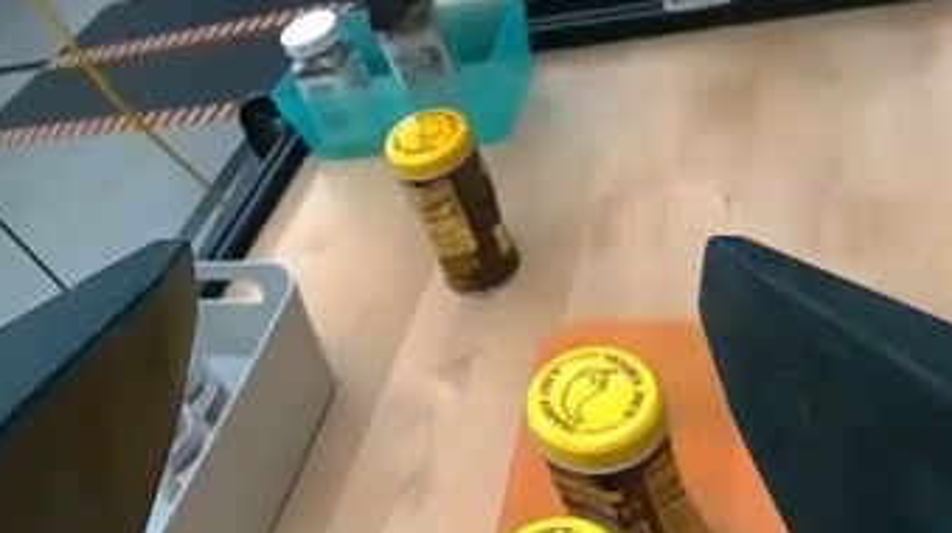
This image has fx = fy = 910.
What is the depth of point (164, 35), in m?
3.450
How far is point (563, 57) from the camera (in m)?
0.726
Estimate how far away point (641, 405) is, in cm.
31.9
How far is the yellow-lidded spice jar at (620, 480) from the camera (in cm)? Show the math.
Physical span ~ 4.2 cm
Edge pixels: (564, 503), (671, 460)
Apparent span = sqrt((671 - 564)**2 + (503 - 460)**2) = 115 px
Distance from the camera = focal length * physical span / apparent span = 910 * 4.2 / 115 = 33.2 cm
